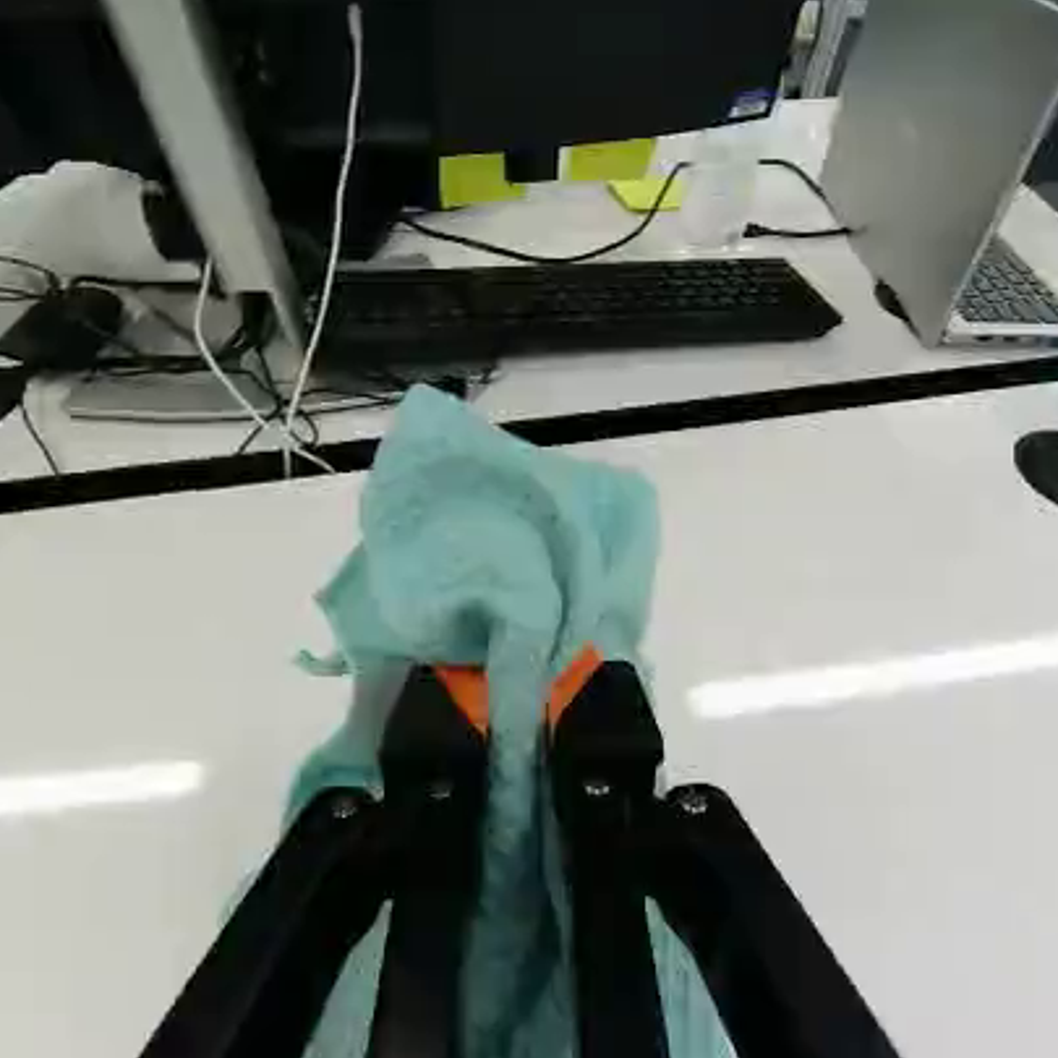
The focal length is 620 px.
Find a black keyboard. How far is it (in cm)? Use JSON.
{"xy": [568, 309], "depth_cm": 51.6}
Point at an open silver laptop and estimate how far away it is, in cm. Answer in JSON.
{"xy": [970, 150], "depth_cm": 45.9}
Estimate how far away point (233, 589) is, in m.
0.387
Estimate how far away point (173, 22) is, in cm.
30.1
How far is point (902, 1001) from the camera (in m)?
0.261
